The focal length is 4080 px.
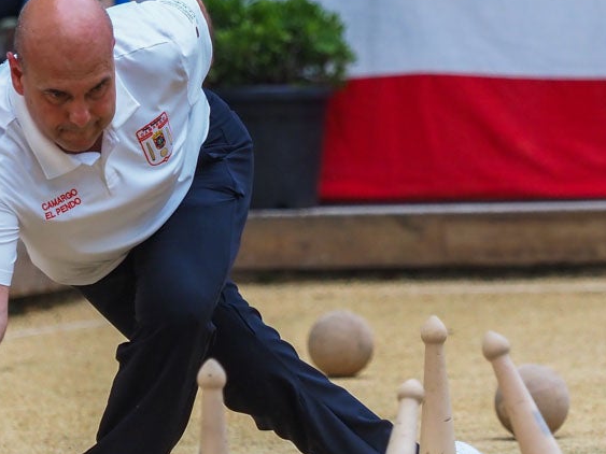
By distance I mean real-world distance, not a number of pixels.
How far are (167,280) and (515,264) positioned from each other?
12201mm

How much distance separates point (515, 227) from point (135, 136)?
40.0 feet

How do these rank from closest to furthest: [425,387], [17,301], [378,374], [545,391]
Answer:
[425,387], [545,391], [378,374], [17,301]

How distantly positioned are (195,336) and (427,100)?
12.3 metres

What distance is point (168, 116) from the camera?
34.8 ft

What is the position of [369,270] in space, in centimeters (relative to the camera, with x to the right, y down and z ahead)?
(38, 25, 2326)

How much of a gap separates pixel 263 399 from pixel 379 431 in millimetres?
328

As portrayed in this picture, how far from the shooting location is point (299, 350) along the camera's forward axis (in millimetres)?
18291

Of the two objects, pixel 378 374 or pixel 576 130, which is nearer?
pixel 378 374

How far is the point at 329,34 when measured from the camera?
22264mm

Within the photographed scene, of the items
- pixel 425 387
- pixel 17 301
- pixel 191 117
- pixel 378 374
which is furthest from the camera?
pixel 17 301

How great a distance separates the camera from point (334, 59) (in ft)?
73.4

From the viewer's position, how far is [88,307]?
2197cm

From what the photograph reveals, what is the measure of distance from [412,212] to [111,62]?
505 inches

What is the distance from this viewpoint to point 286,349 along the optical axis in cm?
1113

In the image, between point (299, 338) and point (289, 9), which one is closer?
point (299, 338)

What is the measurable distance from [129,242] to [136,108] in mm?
435

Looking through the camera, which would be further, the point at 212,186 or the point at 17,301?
the point at 17,301

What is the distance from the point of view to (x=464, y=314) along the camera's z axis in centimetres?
2021

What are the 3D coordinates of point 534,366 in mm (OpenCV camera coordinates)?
(798, 481, 14066)

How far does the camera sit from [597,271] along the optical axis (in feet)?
75.2

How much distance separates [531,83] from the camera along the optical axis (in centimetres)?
2249

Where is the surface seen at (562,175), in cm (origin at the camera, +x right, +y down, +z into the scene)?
(144, -28, 2275)
